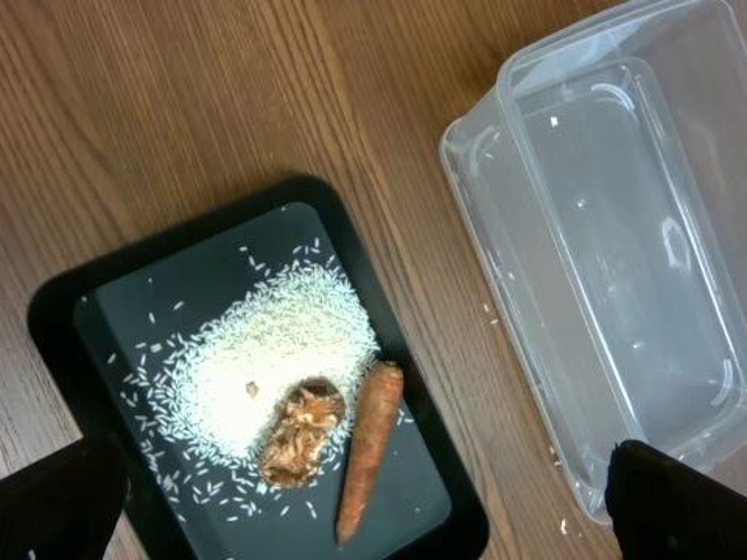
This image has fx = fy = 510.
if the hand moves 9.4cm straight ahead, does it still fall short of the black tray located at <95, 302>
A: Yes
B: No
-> A
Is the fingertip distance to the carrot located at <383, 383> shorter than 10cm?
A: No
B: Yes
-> A
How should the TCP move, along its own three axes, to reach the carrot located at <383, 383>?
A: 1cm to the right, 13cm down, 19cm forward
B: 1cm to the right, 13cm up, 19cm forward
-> A
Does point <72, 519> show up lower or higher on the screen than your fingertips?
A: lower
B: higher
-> A
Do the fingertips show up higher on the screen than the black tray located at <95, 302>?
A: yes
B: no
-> B
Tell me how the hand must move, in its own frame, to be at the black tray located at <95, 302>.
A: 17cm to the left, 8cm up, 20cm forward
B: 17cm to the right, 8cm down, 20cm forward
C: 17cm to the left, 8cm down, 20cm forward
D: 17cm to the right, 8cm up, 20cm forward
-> C
